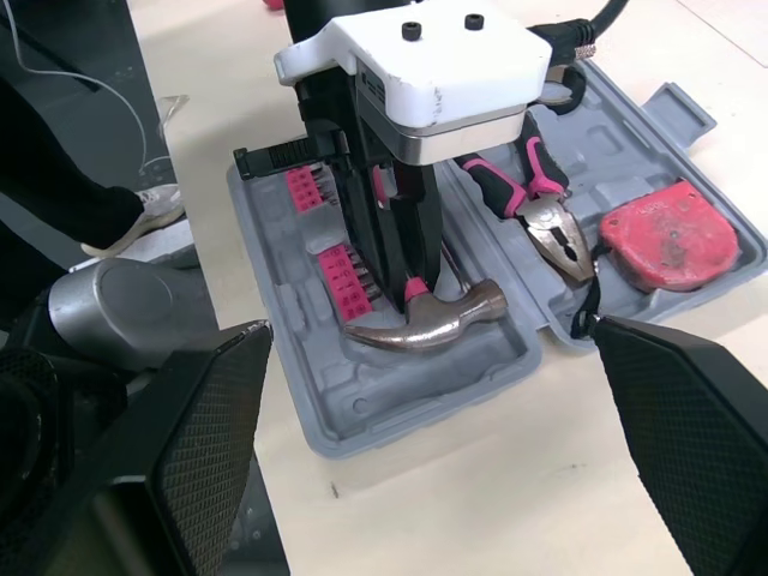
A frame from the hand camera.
Q1. What would you say the width of the red tape measure near (x=669, y=234) is?
A1. The red tape measure near (x=669, y=234) has a width of 0.058 metres.

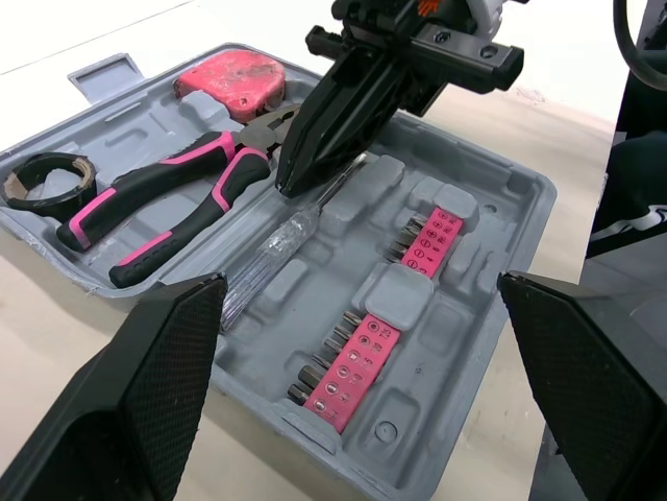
Q2. What would you say the width of the bit strips near (x=352, y=367) is?
A2. The bit strips near (x=352, y=367) has a width of 0.023 metres.

